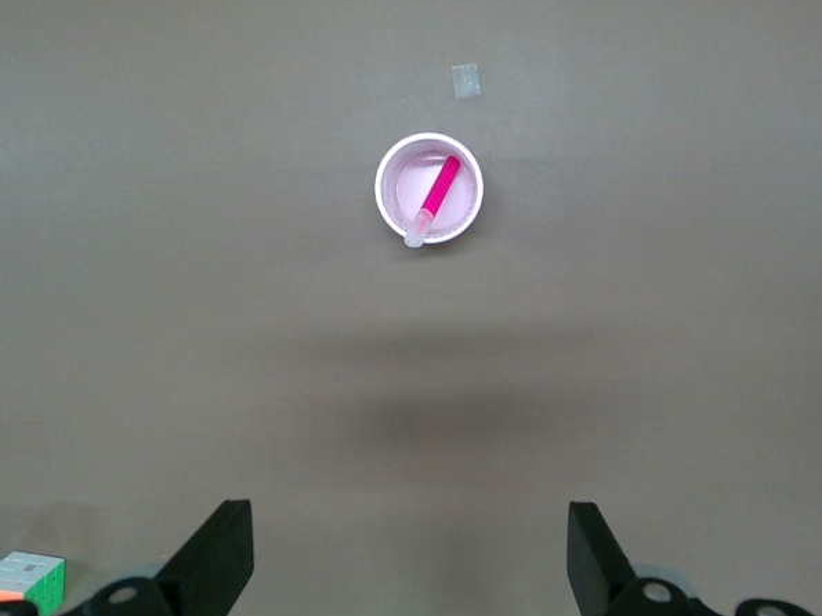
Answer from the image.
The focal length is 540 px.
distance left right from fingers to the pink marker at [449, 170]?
1.3 cm right

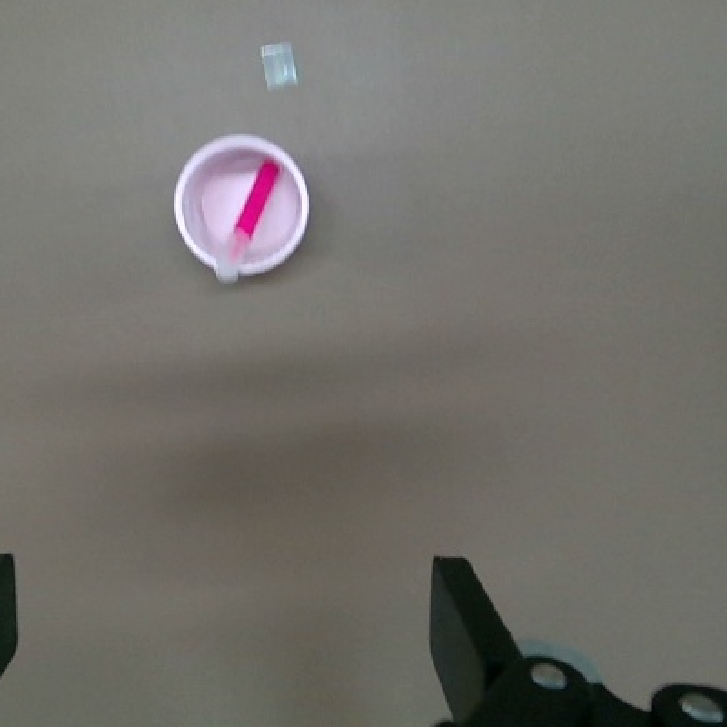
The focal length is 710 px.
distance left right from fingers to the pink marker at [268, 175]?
0.8 cm right

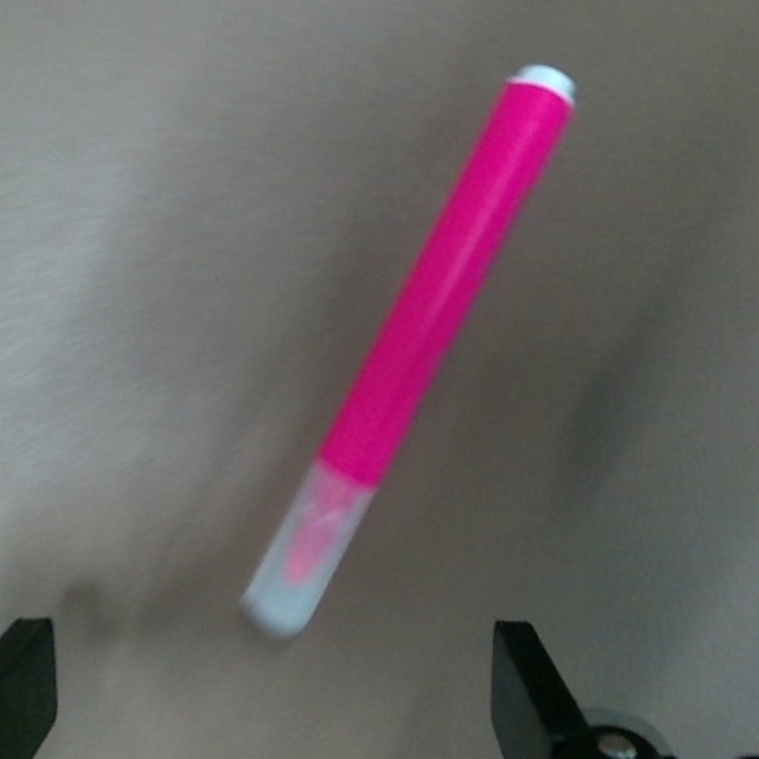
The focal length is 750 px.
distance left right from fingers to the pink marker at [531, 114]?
5.3 cm right

